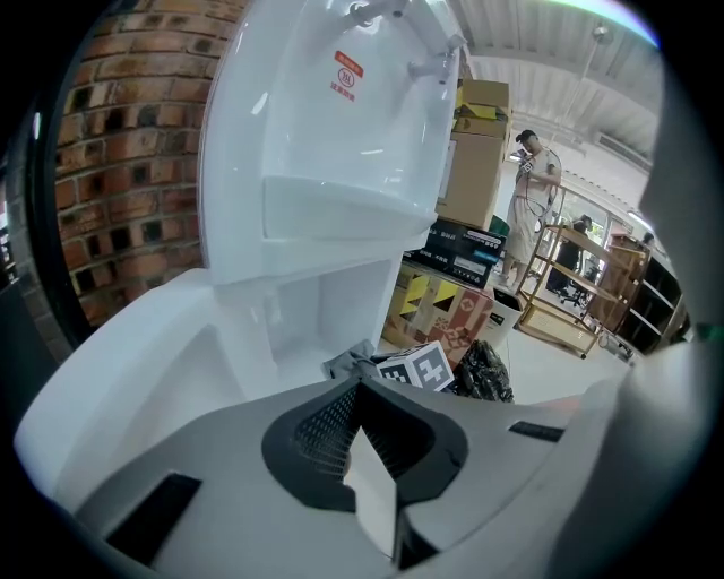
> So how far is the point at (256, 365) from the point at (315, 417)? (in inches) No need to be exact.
Roughly 4 in
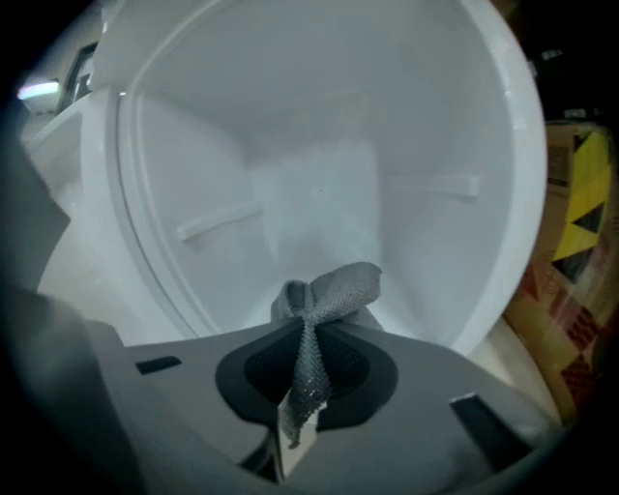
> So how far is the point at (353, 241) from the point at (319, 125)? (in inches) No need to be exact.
Roughly 7 in
